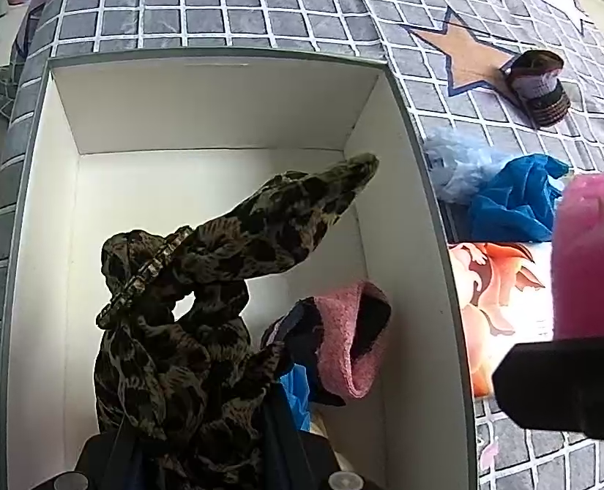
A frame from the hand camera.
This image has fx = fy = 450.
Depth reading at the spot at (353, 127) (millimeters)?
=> 313 millimeters.
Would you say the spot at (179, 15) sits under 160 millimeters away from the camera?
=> No.
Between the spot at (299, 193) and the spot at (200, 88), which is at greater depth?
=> The spot at (200, 88).
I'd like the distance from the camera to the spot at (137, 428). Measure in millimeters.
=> 86 millimeters.
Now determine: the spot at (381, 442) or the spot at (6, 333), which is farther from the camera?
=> The spot at (381, 442).
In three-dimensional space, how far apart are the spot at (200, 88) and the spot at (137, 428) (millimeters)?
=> 219 millimeters.
